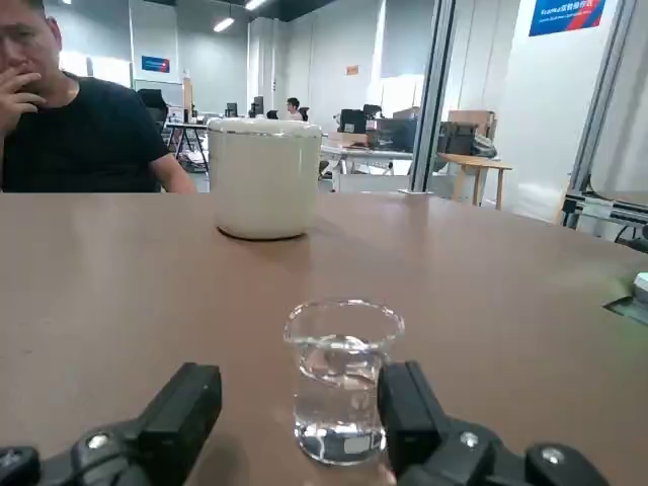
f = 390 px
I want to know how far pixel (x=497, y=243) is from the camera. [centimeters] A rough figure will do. 55 centimeters or so.
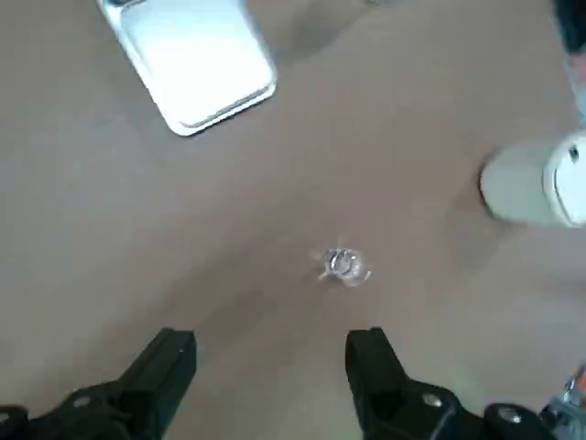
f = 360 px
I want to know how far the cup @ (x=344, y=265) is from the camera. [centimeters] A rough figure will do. 55 centimeters or so.
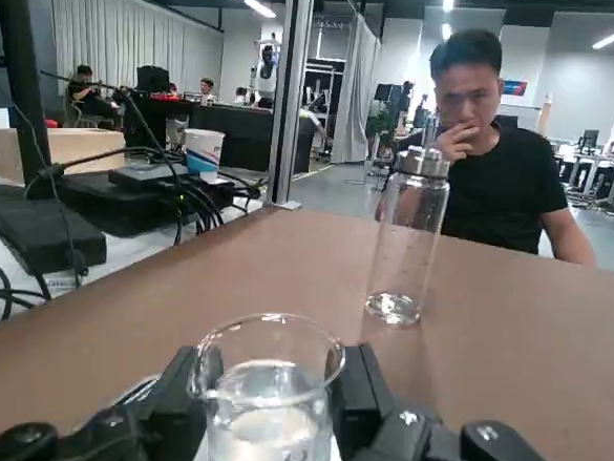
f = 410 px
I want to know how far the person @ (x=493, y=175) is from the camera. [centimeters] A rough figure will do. 116 centimeters or so.
